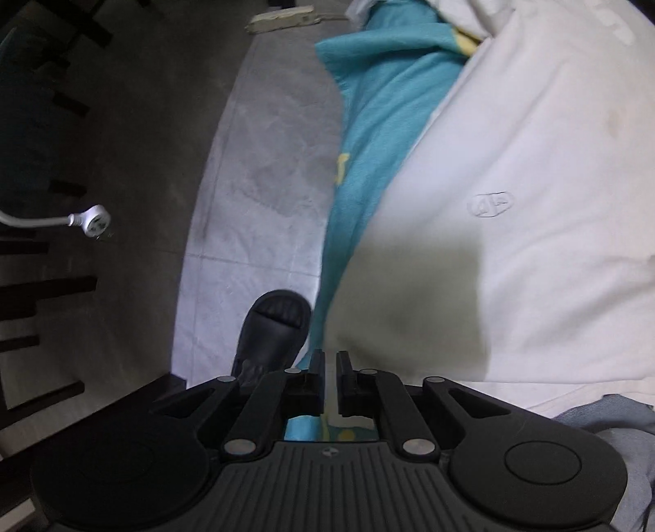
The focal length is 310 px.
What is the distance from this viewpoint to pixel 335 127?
712 millimetres

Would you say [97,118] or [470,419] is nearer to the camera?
[470,419]

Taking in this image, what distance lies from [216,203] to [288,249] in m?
0.237

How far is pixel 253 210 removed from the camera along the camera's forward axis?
74.8 centimetres

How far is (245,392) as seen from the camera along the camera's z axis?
0.097 meters

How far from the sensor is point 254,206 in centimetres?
74.7

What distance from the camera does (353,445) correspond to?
0.062 m

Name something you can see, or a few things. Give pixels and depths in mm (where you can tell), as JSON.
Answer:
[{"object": "white plug", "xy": [92, 221]}, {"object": "white T-shirt", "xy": [532, 204]}, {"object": "power strip", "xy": [283, 20]}, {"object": "teal sheet", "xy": [380, 122]}, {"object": "floor", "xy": [262, 184], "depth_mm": 741}, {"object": "black slipper", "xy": [274, 327]}]

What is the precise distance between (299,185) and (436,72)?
21.08 inches

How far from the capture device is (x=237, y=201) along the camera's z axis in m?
0.751

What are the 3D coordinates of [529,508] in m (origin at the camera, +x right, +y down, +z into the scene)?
(0.036, 0.040, 0.036)

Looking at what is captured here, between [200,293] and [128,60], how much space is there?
39.15 inches

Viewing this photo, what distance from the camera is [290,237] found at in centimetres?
74.4

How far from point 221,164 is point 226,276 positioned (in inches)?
11.99

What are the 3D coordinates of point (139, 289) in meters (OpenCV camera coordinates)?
(-0.535, 0.009, 0.750)

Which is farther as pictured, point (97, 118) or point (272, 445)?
point (97, 118)

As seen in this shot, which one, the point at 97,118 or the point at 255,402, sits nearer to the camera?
the point at 255,402

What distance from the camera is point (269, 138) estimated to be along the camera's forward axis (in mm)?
730
